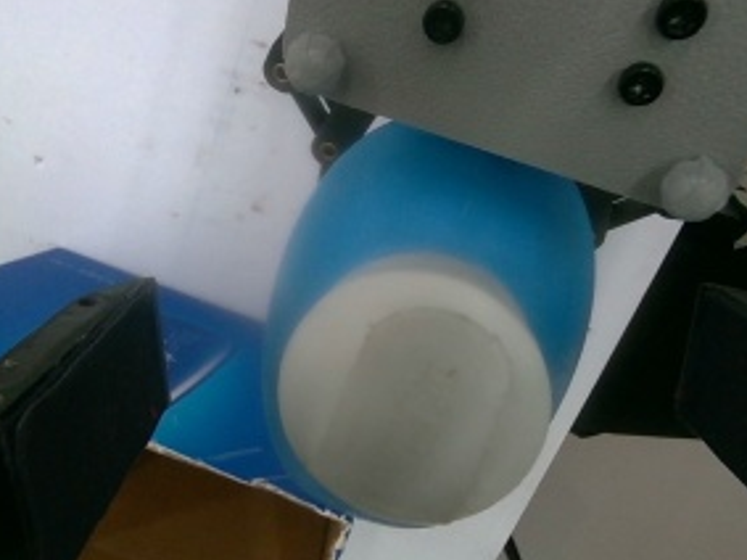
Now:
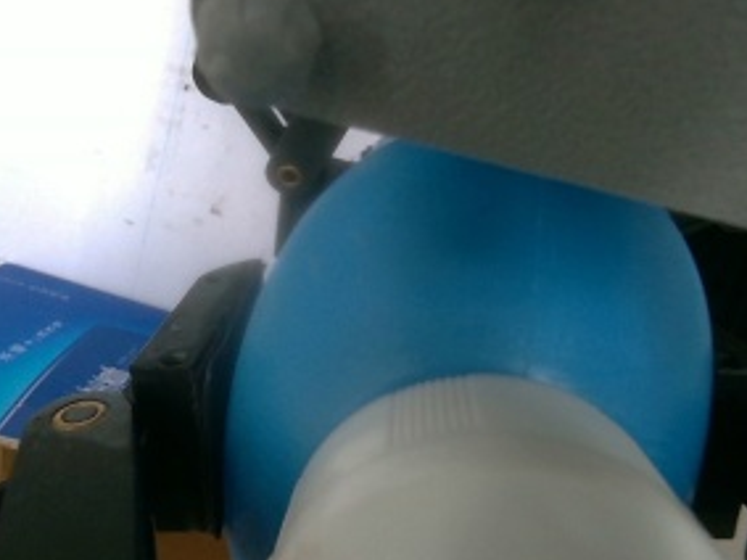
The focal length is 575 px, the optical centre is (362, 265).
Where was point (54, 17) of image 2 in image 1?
[119, 19]
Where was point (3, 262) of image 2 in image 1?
[55, 246]
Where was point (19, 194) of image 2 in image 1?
[74, 183]
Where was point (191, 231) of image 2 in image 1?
[232, 226]
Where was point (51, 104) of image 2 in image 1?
[110, 100]
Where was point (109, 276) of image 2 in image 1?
[152, 265]
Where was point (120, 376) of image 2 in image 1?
hidden
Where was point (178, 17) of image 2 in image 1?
[233, 23]
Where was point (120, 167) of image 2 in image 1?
[169, 162]
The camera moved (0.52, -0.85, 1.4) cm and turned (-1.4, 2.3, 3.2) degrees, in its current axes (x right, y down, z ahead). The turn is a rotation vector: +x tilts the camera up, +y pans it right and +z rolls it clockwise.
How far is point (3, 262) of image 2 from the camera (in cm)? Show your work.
In image 1: (55, 246)
Lens distortion: small
Without the rotation = (55, 246) rotated by (1.4, -2.3, -3.2) degrees = (23, 250)
Shift in x = 23 - 3 = 20 px
Pixels from centre = 23 - 362 = -339 px
Depth = (focal length · move right - pixels from centre · move ahead) / shift = (575 · 0.52 - (-339) · 1.4) / 20 = (299 - (-474.6)) / 20 = 773.6 / 20 = 38.7 cm
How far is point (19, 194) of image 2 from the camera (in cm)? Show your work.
In image 1: (74, 183)
Lens distortion: small
Without the rotation = (74, 183) rotated by (1.4, -2.3, -3.2) degrees = (39, 184)
Shift in x = 39 - 19 = 20 px
Pixels from centre = 39 - 362 = -323 px
Depth = (focal length · move right - pixels from centre · move ahead) / shift = (575 · 0.52 - (-323) · 1.4) / 20 = (299 - (-452.2)) / 20 = 751.2 / 20 = 37.6 cm
